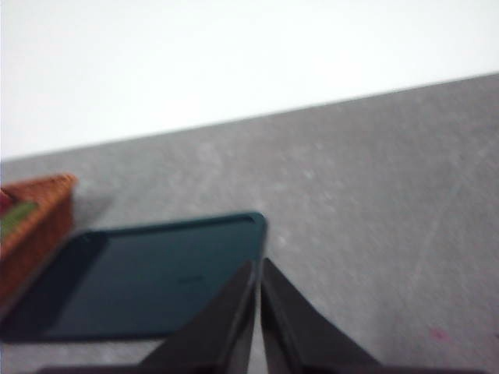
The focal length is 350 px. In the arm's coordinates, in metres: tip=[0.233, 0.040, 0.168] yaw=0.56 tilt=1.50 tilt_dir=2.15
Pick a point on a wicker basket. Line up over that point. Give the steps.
Wicker basket: at (37, 235)
Going straight down, the gripper lands: below the image
Gap right in the image ≈ -0.296 m
Gap up in the image ≈ 0.259 m
Image right, in the arm's axes = (cos(yaw), sin(yaw)) = (cos(0.56), sin(0.56)) = (0.847, 0.531)
Image up, in the arm's axes = (-sin(yaw), cos(yaw)) = (-0.531, 0.847)
Move = gap right × image right + gap up × image up = -0.296 × (0.847, 0.531) + 0.259 × (-0.531, 0.847) = (-0.388, 0.062) m
Target = tip + move = (0.233, 0.040) + (-0.388, 0.062) = (-0.155, 0.102) m
Distance to move = √((-0.388)² + 0.062²) = 0.393 m
Lined up already (within 0.02 m)? 0.393 ≥ 0.02, so no
